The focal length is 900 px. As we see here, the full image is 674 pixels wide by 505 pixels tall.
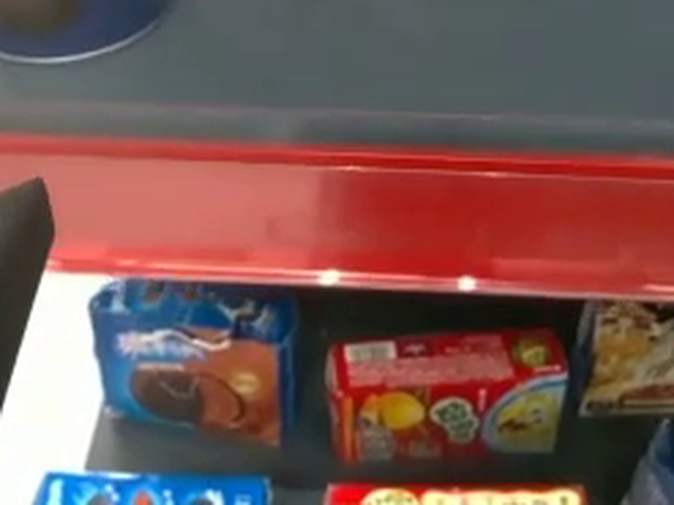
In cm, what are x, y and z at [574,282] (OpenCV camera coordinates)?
(6.5, 0.8, 24.6)

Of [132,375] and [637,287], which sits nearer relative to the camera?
[637,287]

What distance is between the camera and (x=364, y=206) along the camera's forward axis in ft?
0.789

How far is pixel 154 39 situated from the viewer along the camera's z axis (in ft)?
0.852

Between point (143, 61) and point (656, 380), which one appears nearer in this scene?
point (143, 61)

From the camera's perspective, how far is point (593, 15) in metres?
0.272

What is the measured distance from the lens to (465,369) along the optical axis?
54.3cm

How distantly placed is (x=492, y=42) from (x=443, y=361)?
1.025ft

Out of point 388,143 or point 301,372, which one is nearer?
point 388,143

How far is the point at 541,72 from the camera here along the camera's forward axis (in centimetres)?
25.2

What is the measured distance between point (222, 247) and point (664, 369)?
41.6 cm

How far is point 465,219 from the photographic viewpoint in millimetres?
240

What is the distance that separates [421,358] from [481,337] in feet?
0.132

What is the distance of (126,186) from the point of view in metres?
0.242

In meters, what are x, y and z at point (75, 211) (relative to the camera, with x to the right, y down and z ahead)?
(-0.072, -0.011, 0.245)

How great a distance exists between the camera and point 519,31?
0.871 ft

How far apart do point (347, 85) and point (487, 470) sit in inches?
15.23

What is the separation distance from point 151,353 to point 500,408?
22.0 cm

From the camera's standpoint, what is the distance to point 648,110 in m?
0.240

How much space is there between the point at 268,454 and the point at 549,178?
392 millimetres

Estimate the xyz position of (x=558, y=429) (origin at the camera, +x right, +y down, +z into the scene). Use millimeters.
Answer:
(146, 117, 591)
